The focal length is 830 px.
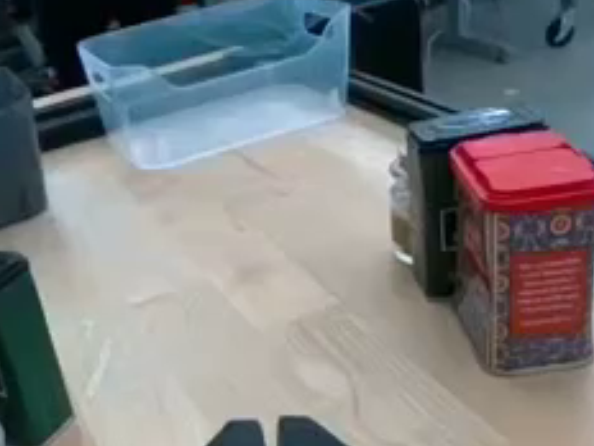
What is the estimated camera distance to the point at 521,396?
1.114 feet

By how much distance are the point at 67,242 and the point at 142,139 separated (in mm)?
125

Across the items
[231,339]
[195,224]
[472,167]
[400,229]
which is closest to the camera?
[472,167]

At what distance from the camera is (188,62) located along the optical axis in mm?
717

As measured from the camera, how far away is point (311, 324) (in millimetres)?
406

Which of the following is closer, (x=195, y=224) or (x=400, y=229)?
(x=400, y=229)

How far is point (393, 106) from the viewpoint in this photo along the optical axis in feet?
2.14

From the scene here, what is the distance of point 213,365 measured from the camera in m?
0.38

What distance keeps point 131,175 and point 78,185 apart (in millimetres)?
42

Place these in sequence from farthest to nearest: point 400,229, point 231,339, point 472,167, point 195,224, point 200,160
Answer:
point 200,160 > point 195,224 > point 400,229 > point 231,339 > point 472,167

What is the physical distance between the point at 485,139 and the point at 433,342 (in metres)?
0.09

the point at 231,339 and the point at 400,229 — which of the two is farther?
the point at 400,229

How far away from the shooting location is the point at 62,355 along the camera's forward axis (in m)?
0.40

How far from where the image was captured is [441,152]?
0.38 m

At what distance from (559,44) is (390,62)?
139.9cm

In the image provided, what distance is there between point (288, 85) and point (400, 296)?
275 mm

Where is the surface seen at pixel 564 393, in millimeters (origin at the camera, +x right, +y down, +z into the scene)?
(104, 68, 339)

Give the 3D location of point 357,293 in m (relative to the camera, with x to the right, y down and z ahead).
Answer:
(0.029, 0.036, 0.427)

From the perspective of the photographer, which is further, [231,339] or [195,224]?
[195,224]

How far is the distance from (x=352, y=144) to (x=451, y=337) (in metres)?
0.27

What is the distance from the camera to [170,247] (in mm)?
503

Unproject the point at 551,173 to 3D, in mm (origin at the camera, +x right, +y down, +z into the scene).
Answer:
(95, -18, 332)

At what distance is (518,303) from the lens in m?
0.34
